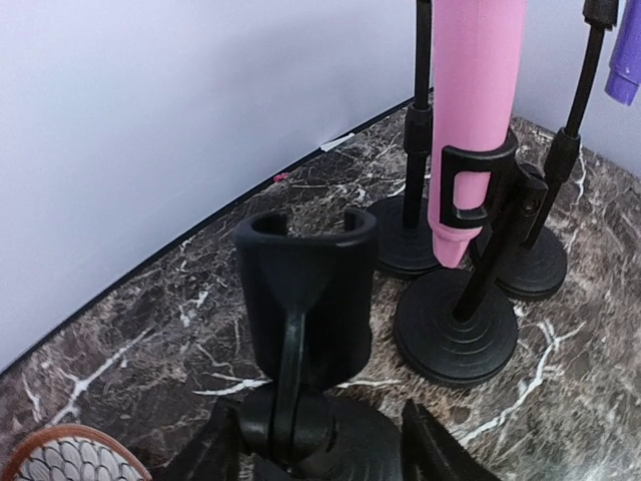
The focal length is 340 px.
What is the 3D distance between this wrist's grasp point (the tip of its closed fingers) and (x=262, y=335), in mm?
34

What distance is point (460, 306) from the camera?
0.804 feet

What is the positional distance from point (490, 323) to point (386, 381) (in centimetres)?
10.0

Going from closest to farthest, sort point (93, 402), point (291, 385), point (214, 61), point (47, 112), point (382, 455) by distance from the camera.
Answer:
point (291, 385), point (382, 455), point (47, 112), point (93, 402), point (214, 61)

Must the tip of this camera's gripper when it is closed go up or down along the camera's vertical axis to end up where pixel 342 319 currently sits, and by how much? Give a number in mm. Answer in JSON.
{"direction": "up", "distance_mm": 35}

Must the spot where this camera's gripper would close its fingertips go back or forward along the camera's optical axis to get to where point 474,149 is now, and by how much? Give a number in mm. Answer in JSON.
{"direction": "forward", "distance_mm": 30}

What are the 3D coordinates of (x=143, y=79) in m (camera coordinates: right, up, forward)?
(-0.167, 0.160, 0.286)

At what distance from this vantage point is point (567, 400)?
21.0 centimetres

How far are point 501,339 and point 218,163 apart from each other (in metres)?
0.358

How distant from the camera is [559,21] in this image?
400 millimetres

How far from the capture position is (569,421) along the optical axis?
0.197 meters

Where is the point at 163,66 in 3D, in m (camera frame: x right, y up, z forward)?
(-0.149, 0.176, 0.293)

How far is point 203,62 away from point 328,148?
225 mm

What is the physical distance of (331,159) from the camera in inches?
18.22

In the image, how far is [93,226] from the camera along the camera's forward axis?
0.325m

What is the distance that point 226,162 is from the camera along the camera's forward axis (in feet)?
1.350

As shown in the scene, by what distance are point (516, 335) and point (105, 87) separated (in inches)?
16.96

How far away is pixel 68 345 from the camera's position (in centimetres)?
30.1

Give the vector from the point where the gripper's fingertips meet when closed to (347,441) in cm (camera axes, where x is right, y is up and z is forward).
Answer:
(2.2, -8.6, 12.0)

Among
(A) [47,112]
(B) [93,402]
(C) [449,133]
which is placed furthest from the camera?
(B) [93,402]

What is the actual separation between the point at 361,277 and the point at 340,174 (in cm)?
36.9

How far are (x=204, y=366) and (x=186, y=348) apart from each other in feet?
0.092

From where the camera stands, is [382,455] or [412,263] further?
[412,263]

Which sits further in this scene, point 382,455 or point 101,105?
point 101,105

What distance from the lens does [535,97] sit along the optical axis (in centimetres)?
52.6

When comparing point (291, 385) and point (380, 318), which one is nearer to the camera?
point (291, 385)

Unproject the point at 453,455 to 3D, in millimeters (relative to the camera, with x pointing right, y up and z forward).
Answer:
(32, -48, 62)
